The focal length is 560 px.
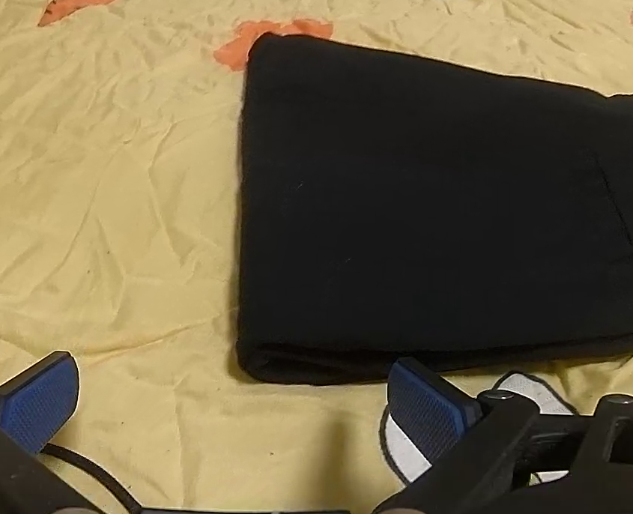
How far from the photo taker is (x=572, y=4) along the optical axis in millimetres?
498

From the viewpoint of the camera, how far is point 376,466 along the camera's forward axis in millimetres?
180

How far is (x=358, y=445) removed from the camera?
0.607 feet

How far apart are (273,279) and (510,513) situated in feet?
0.485

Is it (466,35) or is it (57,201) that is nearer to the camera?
(57,201)

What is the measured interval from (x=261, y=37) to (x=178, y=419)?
25.1 centimetres

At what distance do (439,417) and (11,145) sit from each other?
0.889ft

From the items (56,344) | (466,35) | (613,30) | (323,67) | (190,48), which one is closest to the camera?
(56,344)

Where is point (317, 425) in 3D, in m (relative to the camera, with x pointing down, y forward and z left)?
(0.058, 0.188, -0.001)

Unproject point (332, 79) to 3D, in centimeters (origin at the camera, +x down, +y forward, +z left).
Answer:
(-10.0, 30.6, -1.0)

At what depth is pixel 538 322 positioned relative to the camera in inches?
7.88

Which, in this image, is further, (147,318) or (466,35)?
(466,35)

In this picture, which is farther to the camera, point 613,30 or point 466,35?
point 613,30

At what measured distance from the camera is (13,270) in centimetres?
21.8

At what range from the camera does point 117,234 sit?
239 mm

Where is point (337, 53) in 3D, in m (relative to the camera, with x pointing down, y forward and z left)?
(-0.122, 0.321, -0.015)

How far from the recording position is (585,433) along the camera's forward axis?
9.6 centimetres

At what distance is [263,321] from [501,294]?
9.2 centimetres

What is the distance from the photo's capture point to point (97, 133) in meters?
0.287

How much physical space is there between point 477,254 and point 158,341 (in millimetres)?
131

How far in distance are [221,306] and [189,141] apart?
11.1cm

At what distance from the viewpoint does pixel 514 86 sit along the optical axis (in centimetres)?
30.5

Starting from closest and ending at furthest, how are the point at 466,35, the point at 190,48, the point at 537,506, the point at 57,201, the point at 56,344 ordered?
the point at 537,506
the point at 56,344
the point at 57,201
the point at 190,48
the point at 466,35
